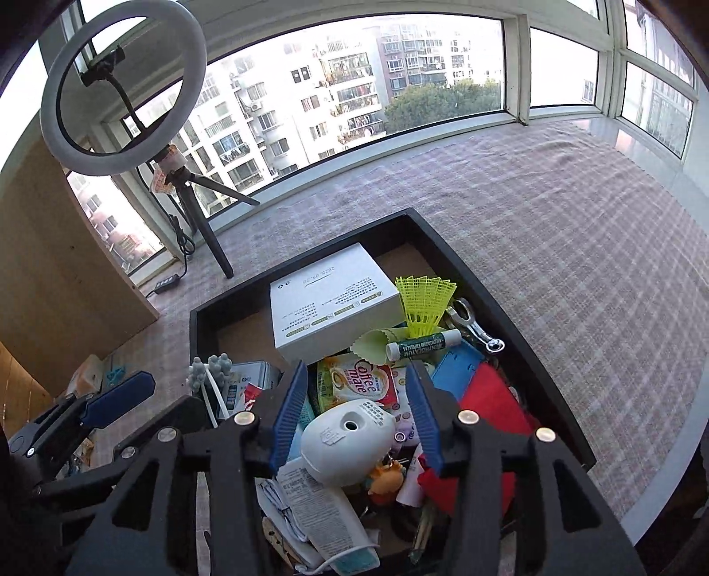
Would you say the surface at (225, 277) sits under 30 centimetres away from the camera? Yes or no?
No.
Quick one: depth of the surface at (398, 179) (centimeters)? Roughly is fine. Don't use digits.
Forty-five centimetres.
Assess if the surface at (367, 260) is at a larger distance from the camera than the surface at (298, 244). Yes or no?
No.
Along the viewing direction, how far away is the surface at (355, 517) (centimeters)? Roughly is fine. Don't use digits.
Sixteen centimetres.
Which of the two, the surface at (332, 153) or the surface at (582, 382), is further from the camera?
The surface at (332, 153).
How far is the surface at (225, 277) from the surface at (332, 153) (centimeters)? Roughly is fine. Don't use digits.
Thirty-two centimetres.
